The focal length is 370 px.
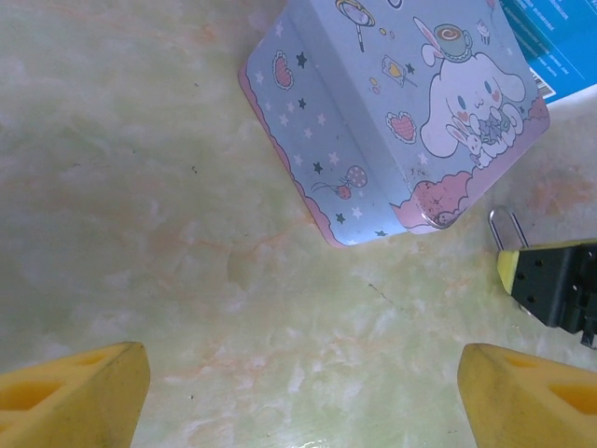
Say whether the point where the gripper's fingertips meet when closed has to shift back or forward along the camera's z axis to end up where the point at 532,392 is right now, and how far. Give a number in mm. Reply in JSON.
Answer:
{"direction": "back", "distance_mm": 29}

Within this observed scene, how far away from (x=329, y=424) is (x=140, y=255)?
0.133m

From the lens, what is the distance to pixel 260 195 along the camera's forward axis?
0.668 feet

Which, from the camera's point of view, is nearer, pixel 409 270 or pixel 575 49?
pixel 409 270

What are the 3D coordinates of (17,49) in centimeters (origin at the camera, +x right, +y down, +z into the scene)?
(-12.0, -7.4, 15.5)

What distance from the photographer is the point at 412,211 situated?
16.1 cm

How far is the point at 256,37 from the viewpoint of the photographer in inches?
8.89

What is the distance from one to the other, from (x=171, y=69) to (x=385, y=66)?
0.360 feet

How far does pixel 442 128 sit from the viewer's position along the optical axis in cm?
18.0

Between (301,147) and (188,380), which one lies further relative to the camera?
(301,147)

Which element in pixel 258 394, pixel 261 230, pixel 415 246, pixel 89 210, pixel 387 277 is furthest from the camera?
pixel 415 246

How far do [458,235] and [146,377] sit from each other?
0.262 metres

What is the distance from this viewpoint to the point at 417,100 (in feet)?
0.570

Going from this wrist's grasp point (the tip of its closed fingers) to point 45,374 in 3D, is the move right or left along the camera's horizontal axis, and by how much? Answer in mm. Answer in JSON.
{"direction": "left", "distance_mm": 52}

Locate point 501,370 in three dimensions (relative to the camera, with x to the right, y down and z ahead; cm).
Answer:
(4.2, 3.1, 7.6)

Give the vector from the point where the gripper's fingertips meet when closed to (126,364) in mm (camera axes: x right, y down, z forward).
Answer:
(-40, 2, -12)

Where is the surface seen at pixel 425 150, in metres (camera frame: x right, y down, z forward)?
(0.059, -0.034, 0.169)

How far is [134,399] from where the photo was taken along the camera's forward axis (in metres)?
0.088

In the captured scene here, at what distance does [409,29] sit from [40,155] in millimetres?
179

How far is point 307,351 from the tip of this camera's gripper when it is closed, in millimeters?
111

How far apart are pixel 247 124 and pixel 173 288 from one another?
0.100m

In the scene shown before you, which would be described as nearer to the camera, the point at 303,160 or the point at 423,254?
the point at 303,160

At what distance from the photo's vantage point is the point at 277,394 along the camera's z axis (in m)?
0.185

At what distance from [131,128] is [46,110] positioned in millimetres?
34

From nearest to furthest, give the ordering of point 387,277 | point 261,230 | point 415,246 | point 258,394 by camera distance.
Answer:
1. point 258,394
2. point 261,230
3. point 387,277
4. point 415,246

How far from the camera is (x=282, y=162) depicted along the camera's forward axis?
0.216 m

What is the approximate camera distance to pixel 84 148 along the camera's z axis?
6.33 inches
